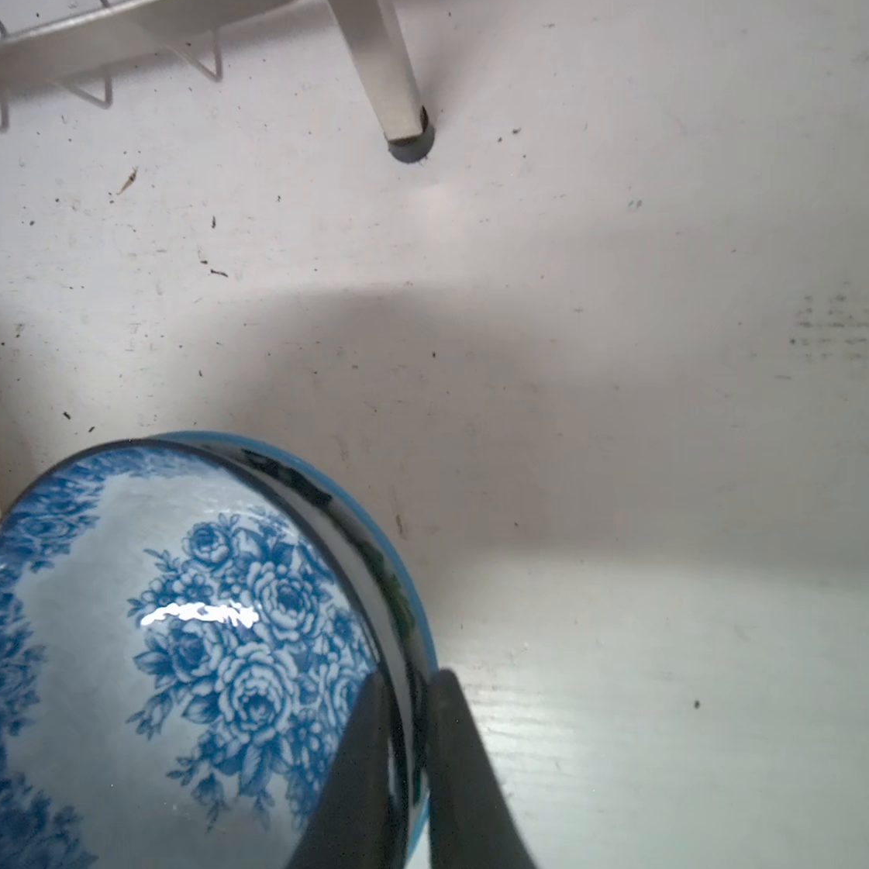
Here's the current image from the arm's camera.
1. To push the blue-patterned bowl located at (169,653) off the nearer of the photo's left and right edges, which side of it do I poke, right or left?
right
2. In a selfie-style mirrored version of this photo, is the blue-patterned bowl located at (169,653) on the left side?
no
